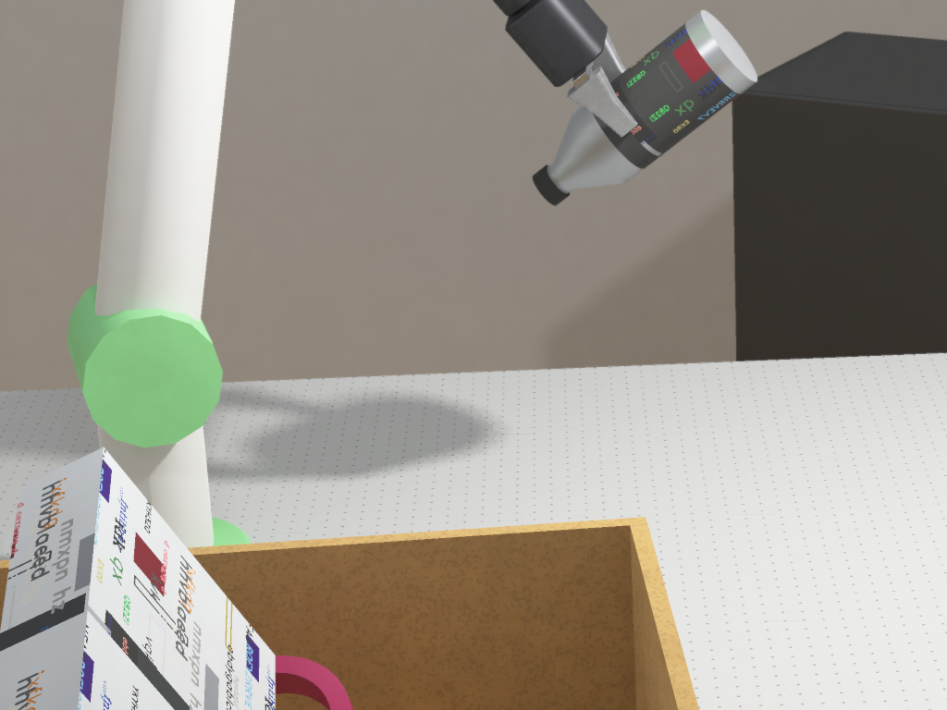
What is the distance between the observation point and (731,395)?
2288 millimetres

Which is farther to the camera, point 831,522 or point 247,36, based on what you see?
point 247,36

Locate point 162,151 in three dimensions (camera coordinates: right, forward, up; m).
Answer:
(-0.224, 1.811, 0.147)

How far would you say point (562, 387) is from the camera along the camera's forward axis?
7.637 ft

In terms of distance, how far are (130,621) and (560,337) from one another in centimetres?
301.9

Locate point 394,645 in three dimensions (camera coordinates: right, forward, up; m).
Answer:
(-0.052, 1.645, -0.190)

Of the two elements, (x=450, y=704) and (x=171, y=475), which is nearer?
(x=450, y=704)

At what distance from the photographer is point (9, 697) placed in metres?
1.308

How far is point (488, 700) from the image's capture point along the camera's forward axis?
5.453 ft

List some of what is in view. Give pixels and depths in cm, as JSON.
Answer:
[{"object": "bottle", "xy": [657, 107], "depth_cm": 189.5}]

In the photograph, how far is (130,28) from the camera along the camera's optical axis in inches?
70.81

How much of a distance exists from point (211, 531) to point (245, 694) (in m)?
0.479

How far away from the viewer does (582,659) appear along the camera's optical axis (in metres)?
1.655

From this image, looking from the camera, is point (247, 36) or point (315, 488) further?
point (247, 36)

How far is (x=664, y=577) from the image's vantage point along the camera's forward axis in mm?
1939

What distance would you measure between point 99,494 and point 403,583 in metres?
0.283

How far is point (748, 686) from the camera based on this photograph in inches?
69.58

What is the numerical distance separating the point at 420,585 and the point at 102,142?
2.564 meters
